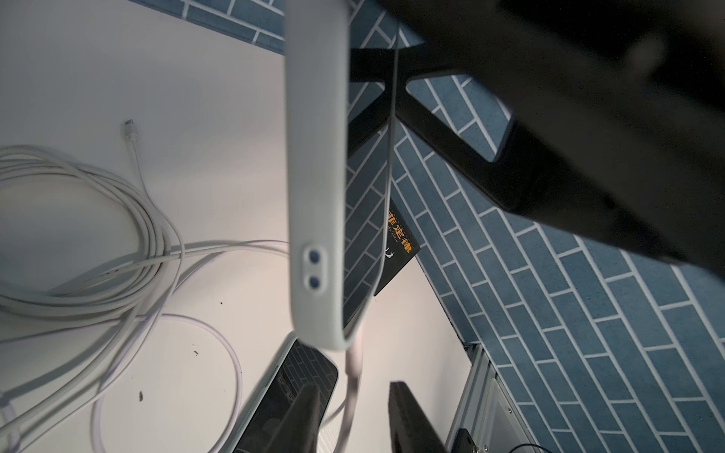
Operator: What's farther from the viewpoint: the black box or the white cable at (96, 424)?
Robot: black box
